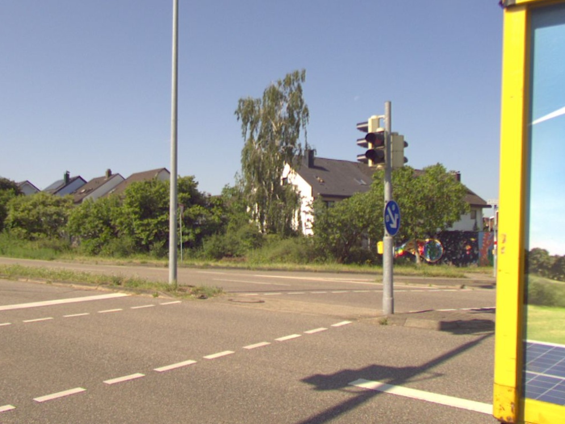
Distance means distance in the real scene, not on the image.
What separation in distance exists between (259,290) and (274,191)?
25.6 meters

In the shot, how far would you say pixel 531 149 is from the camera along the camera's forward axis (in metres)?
2.04

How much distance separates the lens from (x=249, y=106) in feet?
131

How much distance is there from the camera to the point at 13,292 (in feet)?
39.0

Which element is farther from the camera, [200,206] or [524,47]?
[200,206]

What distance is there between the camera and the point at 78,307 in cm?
995

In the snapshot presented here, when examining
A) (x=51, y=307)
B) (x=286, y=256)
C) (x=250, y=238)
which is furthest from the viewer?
(x=250, y=238)

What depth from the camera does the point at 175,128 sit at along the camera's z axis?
12.7 m

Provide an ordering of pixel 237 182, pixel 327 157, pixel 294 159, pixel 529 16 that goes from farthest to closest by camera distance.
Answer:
pixel 237 182 → pixel 294 159 → pixel 327 157 → pixel 529 16

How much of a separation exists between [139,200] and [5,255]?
9451 mm

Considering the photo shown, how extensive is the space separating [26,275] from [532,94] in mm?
15449

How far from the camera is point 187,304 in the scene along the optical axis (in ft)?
34.1

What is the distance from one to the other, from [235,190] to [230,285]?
21.8 metres

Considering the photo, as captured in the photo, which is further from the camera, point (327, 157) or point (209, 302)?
point (209, 302)

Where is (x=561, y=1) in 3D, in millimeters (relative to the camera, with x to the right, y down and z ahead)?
(910, -672, 1999)

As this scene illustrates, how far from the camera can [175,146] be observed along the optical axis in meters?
12.7

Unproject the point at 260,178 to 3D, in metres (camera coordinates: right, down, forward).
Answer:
(-1.63, -2.26, 39.07)

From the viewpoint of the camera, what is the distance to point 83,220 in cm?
3642

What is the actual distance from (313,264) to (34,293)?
1920 centimetres

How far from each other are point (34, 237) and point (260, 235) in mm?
18930

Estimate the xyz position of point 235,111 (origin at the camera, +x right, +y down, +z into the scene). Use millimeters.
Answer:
(-3378, -6872, 40030)

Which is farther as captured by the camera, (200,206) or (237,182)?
(237,182)

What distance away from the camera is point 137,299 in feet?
36.7
